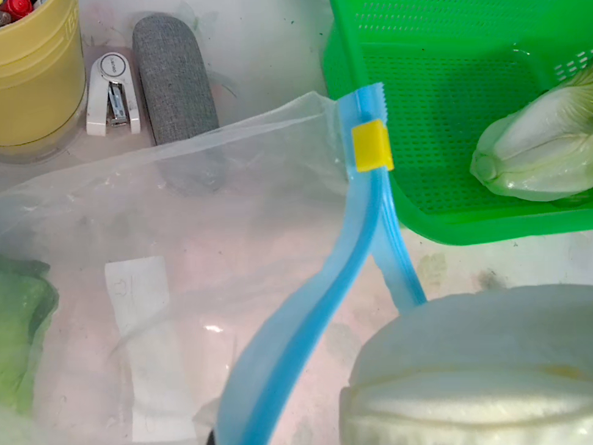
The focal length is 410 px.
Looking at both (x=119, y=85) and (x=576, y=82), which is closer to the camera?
(x=119, y=85)

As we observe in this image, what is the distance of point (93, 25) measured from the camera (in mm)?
352

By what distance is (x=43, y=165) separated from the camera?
0.305 m

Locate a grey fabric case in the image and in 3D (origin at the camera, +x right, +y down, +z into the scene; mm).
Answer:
(172, 79), at (-108, -115, 334)

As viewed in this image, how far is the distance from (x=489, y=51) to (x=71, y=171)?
50.3 cm

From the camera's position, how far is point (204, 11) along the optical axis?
0.404 m

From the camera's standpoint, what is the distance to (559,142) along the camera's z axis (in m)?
0.410

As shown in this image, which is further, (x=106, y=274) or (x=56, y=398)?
(x=106, y=274)

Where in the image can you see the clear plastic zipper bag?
(103, 213)

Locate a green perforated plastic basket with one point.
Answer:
[548, 225]

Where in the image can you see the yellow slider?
(372, 146)

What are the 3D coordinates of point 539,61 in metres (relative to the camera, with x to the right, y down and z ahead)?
(0.300, -0.192, 0.565)

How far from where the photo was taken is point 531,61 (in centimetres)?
56.6

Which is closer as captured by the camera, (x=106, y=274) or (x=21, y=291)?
(x=21, y=291)

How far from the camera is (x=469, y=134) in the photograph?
1.609ft

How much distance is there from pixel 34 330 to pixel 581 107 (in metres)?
0.500

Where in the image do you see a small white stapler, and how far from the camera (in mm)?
(111, 95), 319 mm

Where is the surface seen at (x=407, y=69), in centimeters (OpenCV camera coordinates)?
(12.1, -16.2, 48.3)

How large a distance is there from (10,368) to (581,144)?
48.7cm

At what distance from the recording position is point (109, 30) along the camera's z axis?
14.06 inches

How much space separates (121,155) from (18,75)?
12.3 cm

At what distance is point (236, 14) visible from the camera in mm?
418
